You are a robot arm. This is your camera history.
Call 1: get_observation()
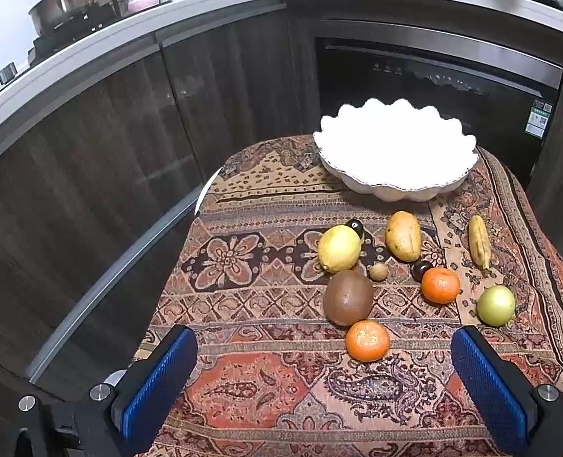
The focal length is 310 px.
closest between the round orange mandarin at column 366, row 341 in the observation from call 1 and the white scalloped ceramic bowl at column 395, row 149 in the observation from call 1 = The round orange mandarin
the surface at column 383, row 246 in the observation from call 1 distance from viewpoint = 41.3 centimeters
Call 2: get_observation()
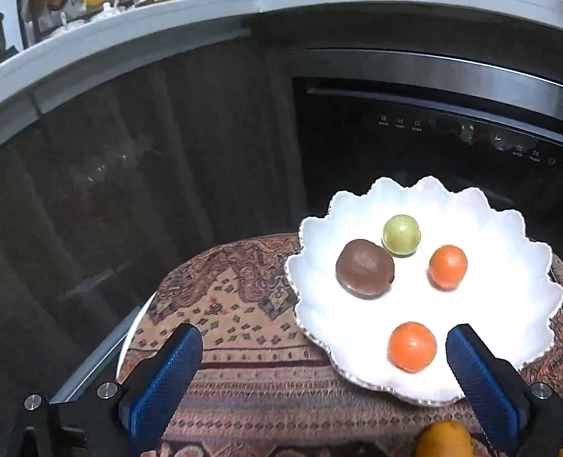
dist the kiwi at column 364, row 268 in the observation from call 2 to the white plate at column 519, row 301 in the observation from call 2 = 17.6 centimeters
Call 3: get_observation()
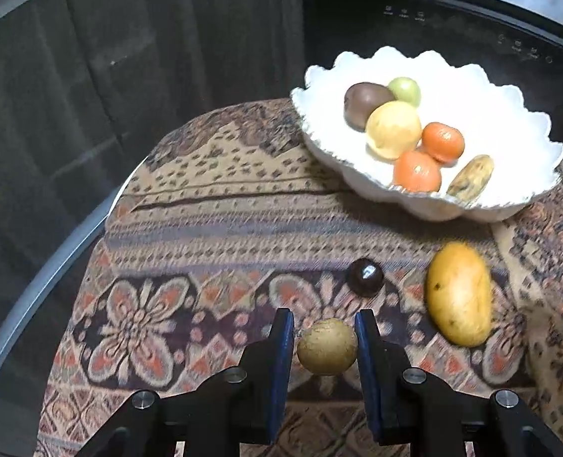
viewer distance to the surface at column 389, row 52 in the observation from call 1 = 59.2 centimeters
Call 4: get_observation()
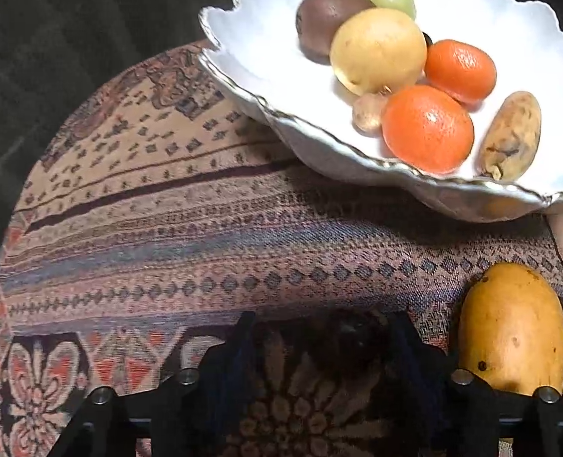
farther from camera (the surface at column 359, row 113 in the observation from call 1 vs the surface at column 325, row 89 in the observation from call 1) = The surface at column 325, row 89 in the observation from call 1
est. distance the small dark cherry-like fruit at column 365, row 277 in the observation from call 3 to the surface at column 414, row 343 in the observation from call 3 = 5.9 centimeters
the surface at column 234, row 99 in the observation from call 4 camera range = 12.4 centimeters
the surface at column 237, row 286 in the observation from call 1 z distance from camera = 40.3 centimeters
